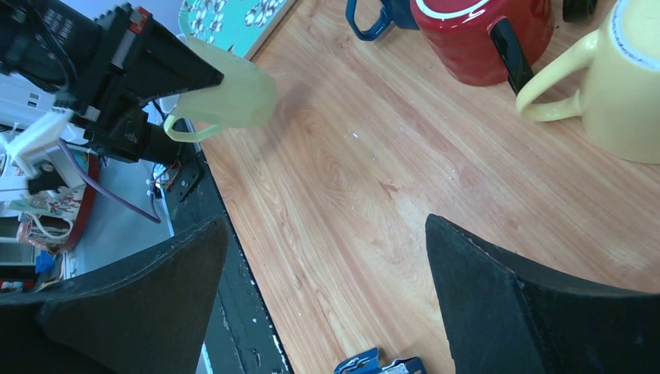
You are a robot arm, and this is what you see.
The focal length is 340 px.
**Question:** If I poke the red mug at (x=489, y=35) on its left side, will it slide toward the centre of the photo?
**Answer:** no

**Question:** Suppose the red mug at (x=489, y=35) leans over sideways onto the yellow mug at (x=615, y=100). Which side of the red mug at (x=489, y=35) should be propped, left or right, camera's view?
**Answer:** right

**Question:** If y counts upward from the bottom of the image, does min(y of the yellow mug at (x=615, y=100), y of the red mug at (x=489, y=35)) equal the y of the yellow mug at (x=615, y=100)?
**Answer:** yes

